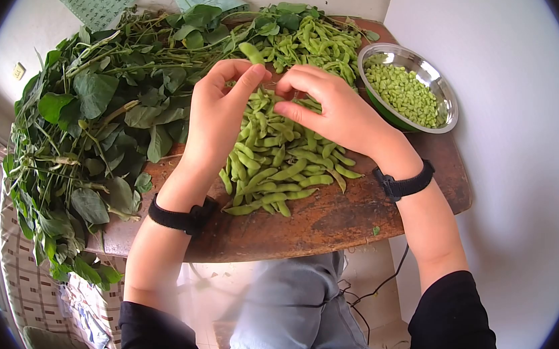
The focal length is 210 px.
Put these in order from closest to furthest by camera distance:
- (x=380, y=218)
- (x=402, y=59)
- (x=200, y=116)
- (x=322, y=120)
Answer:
(x=200, y=116), (x=322, y=120), (x=380, y=218), (x=402, y=59)

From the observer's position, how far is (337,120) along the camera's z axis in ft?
0.64

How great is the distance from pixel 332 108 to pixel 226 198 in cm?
19.5

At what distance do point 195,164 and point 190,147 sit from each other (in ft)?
0.06

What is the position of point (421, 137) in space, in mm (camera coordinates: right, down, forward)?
(279, -71, 327)

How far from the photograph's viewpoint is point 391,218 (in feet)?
0.91

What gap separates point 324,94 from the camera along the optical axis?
0.607 ft

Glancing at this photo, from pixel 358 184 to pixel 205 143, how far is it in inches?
8.88

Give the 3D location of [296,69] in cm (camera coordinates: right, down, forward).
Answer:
(1.8, -11.0, 19.6)

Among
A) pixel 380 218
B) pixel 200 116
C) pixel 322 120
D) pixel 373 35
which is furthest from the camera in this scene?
pixel 373 35

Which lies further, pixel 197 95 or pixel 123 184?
pixel 123 184

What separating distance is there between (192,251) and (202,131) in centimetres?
19.0

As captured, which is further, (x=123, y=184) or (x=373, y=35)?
(x=373, y=35)

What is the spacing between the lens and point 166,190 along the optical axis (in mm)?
189

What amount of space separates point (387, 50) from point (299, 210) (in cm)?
34.2

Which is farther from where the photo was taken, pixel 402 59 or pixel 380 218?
pixel 402 59

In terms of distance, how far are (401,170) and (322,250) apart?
14.9cm

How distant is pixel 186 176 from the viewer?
0.18m

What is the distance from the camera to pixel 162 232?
19.3 centimetres

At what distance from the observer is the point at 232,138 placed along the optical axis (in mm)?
193

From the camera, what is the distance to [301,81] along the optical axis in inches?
7.48

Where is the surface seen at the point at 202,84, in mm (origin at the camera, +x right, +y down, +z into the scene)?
(-76, -89, 179)

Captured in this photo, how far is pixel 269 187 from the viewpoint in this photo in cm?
27.5
